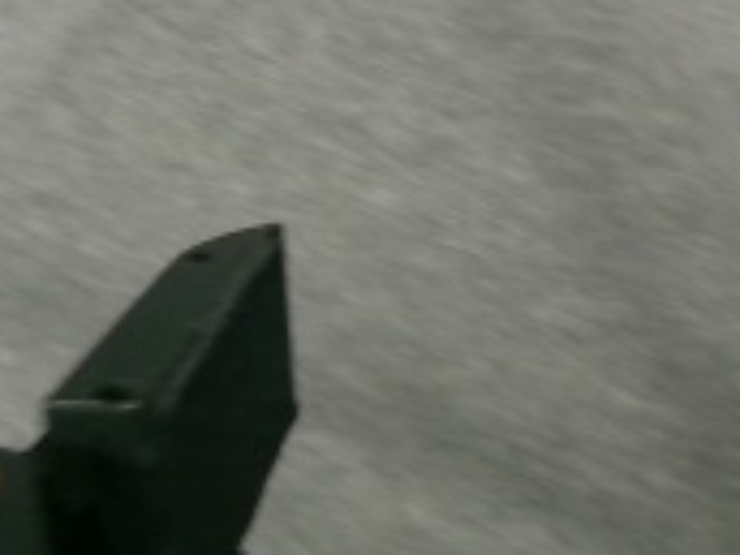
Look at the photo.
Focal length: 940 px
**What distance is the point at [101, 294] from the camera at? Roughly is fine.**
16 centimeters.

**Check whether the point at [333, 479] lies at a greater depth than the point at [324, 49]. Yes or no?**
No

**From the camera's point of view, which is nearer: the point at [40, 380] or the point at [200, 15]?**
The point at [40, 380] is closer.

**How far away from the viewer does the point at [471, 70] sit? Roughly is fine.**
Approximately 18 centimeters.

